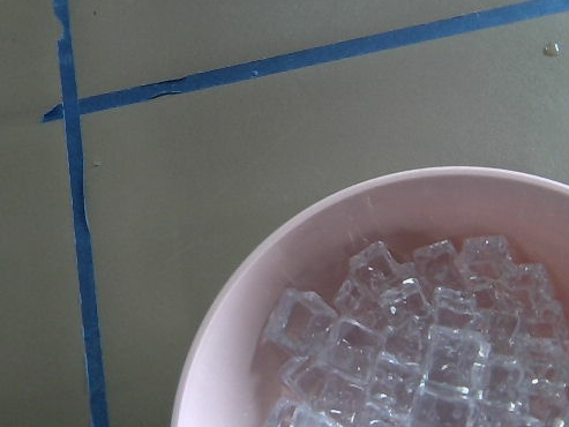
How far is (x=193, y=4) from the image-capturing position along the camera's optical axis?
0.32 metres

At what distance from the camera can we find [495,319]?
23.6 cm

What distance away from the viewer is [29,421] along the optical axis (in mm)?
304

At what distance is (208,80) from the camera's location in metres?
0.31

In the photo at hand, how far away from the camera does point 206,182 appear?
0.31 m

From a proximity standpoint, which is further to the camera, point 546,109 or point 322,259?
point 546,109

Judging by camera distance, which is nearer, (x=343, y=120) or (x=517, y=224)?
(x=517, y=224)

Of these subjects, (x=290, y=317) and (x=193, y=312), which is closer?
(x=290, y=317)

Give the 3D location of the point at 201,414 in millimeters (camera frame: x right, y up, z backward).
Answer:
(-32, -77, -207)

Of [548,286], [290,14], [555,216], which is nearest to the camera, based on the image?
[555,216]

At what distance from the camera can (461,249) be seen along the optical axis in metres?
0.25

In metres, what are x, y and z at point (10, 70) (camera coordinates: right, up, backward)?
(-0.171, 0.089, -0.332)

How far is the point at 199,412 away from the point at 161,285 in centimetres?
11.0

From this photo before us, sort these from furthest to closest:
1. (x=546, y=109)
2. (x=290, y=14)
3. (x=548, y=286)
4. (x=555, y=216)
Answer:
1. (x=290, y=14)
2. (x=546, y=109)
3. (x=548, y=286)
4. (x=555, y=216)

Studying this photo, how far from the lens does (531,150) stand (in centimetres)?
28.5

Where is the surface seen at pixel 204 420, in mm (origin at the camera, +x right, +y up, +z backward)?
(-31, -81, -211)

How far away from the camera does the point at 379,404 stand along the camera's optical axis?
0.23 meters

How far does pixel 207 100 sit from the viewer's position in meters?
0.31

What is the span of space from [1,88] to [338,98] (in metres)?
0.21

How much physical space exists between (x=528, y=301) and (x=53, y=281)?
253 millimetres

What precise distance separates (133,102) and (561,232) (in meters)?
0.24

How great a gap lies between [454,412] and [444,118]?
0.15 metres

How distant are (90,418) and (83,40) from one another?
0.22 m
